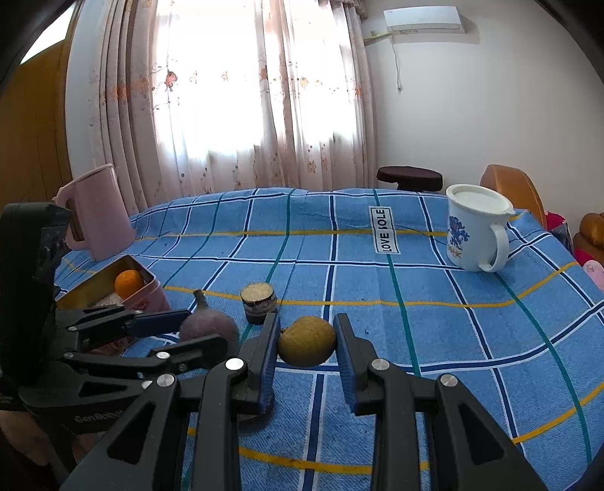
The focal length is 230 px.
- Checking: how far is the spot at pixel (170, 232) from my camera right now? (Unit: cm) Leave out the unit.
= 44.7
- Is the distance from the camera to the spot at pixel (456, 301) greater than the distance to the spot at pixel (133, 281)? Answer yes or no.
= No.
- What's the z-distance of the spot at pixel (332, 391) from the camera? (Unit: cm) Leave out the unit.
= 14.9
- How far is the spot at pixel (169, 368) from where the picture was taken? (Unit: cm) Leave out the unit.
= 9.8
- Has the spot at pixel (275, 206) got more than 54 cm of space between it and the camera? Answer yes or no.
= No.
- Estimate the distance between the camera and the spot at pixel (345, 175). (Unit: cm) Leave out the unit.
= 201.3
